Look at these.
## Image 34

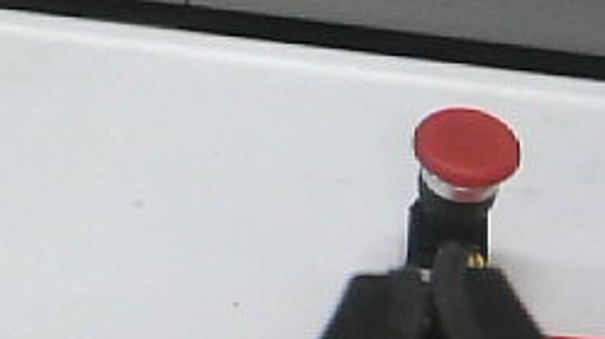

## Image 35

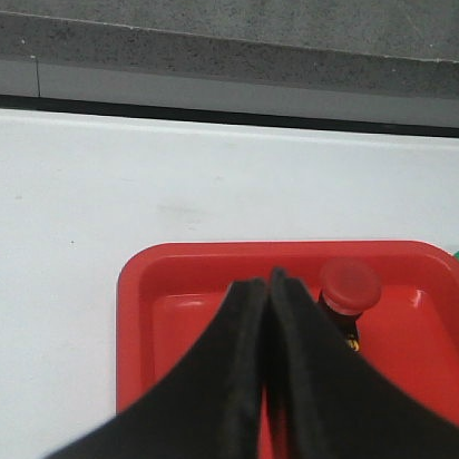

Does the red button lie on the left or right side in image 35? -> right
